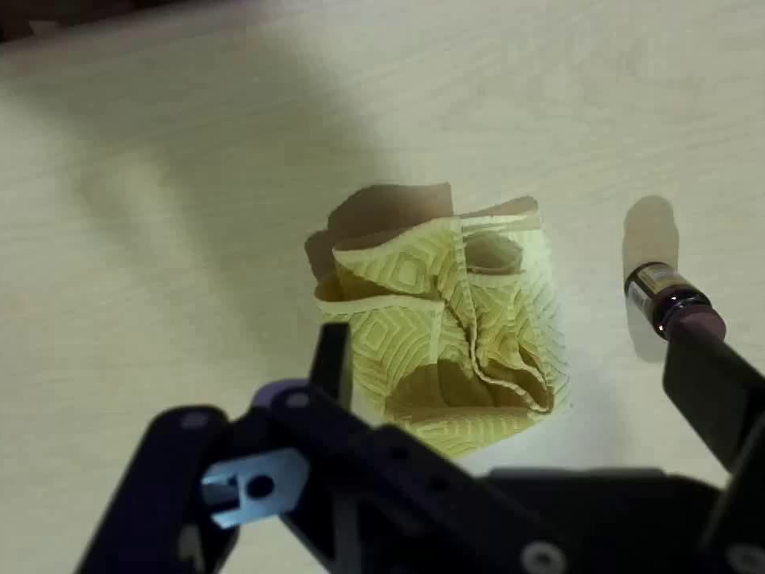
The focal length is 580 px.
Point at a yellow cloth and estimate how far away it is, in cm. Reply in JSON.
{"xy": [440, 289], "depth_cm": 49.5}
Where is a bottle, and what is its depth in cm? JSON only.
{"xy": [673, 304], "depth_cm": 44.6}
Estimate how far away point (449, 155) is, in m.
0.476
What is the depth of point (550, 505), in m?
0.090
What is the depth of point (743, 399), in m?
0.126
